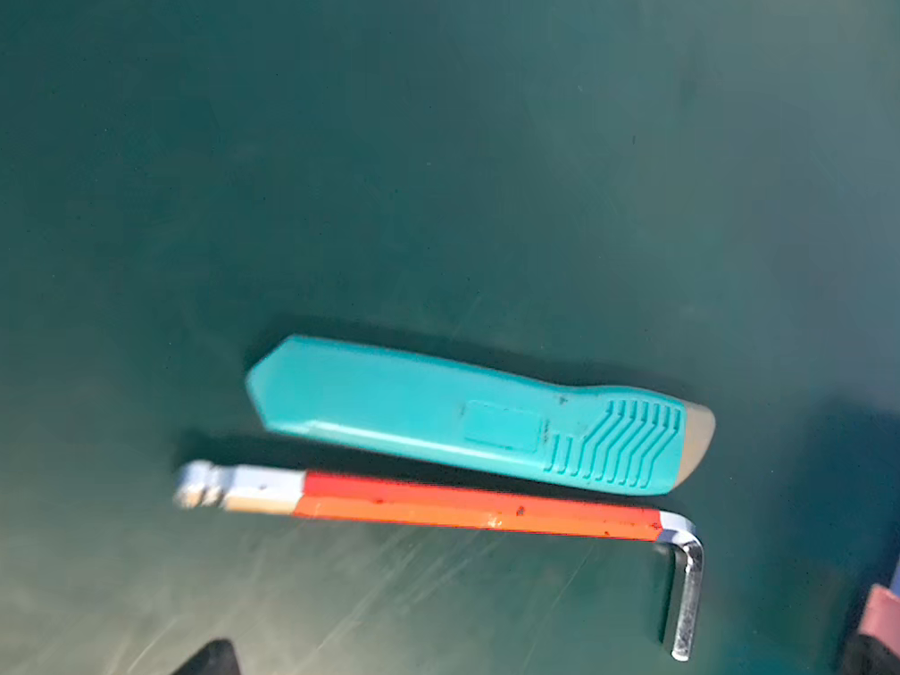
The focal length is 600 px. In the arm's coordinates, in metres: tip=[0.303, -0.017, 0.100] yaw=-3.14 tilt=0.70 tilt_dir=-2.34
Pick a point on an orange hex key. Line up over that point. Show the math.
Orange hex key: at (475, 504)
Where the gripper would land: (378, 505)
Error right in the image ≈ 0.029 m
Error up in the image ≈ -0.004 m
Image right, in the arm's axes = (cos(yaw), sin(yaw)) = (cos(-3.14), sin(-3.14)) = (-1.000, -0.002)
Image up, in the arm's axes = (-sin(yaw), cos(yaw)) = (0.002, -1.000)
Move = error right · image right + error up · image up = 0.029 · (-1.000, -0.002) + (-0.004) · (0.002, -1.000) = (-0.029, 0.004) m
Target = tip + move = (0.303, -0.017) + (-0.029, 0.004) = (0.274, -0.013) m
Length of the move = √((-0.029)² + 0.004²) = 0.029 m
Lined up before the move (within 0.02 m)? 0.029 ≥ 0.02, so no
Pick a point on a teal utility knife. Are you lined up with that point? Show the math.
Teal utility knife: at (479, 419)
Where the gripper would land: (378, 505)
Error right in the image ≈ 0.029 m
Error up in the image ≈ 0.021 m
Image right, in the arm's axes = (cos(yaw), sin(yaw)) = (cos(-3.14), sin(-3.14)) = (-1.000, -0.002)
Image up, in the arm's axes = (-sin(yaw), cos(yaw)) = (0.002, -1.000)
Move = error right · image right + error up · image up = 0.029 · (-1.000, -0.002) + 0.021 · (0.002, -1.000) = (-0.029, -0.021) m
Target = tip + move = (0.303, -0.017) + (-0.029, -0.021) = (0.274, -0.038) m
Length of the move = √((-0.029)² + (-0.021)²) = 0.036 m
Lined up (within 0.02 m)? 0.036 ≥ 0.02, so no
